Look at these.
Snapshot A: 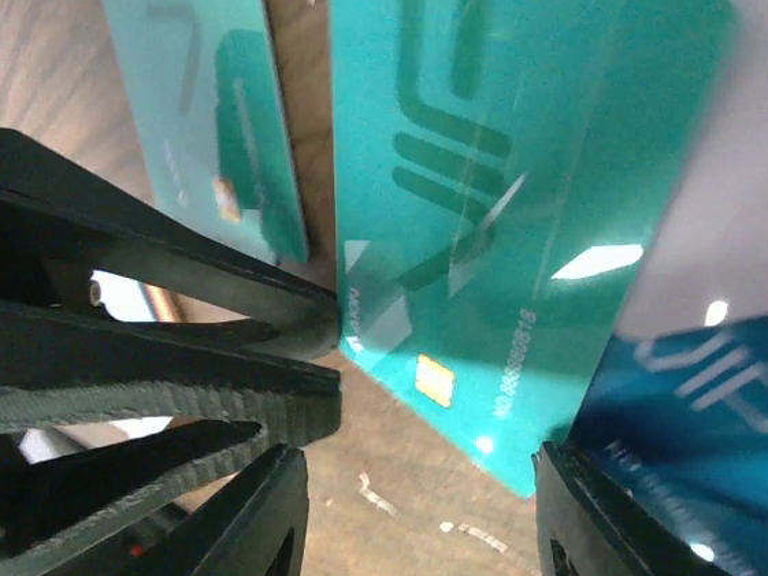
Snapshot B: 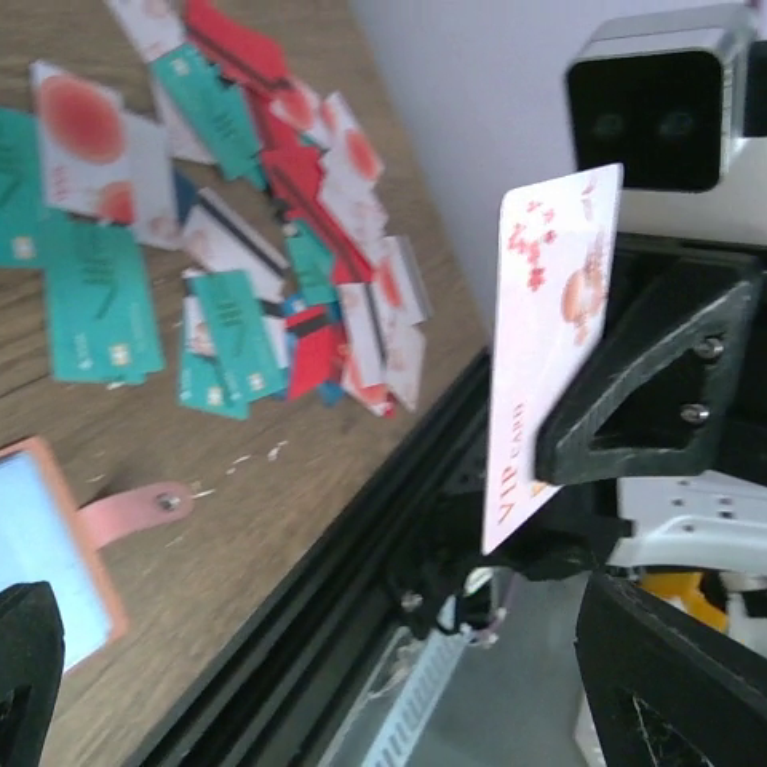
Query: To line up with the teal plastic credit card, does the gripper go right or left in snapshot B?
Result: left
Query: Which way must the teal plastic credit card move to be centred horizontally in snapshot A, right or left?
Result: left
